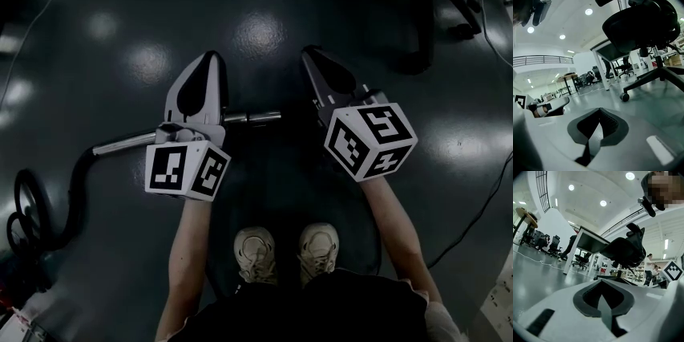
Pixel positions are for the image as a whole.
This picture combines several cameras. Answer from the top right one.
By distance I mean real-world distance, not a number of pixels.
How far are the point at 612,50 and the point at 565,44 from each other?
22.220ft

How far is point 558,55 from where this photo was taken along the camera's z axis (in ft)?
12.43

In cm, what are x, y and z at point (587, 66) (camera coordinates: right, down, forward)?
(-97.1, -162.3, 416.0)

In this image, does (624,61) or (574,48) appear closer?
(624,61)

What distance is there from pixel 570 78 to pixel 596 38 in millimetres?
6674

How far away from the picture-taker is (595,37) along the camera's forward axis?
5.04 meters

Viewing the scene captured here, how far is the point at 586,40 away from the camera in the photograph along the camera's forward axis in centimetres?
502.8

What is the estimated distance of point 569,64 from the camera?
437.8 cm

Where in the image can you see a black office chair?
[643,26]

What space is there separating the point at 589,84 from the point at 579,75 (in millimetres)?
2101

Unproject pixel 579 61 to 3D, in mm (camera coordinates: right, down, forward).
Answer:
(-1809, -2230, 4410)

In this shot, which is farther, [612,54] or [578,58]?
[578,58]

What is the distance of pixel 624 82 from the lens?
91.2 centimetres

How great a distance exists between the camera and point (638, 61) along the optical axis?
4135 millimetres

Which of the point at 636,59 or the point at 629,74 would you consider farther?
the point at 636,59

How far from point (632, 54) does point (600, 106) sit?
20.164ft

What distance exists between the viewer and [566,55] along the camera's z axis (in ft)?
18.28

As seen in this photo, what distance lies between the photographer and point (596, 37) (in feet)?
16.48
